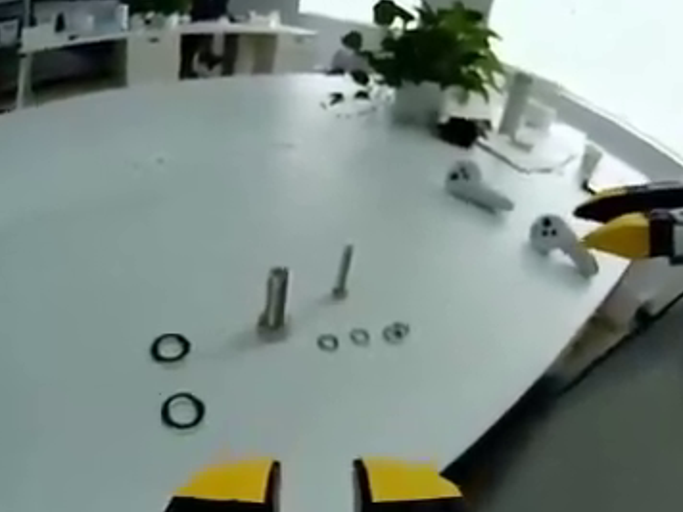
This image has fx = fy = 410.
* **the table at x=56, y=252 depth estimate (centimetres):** 40.4
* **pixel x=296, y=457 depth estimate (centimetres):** 27.6
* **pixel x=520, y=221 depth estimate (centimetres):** 69.1
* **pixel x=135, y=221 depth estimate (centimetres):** 48.2
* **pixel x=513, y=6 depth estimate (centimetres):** 219.0
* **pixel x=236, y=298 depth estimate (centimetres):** 40.3
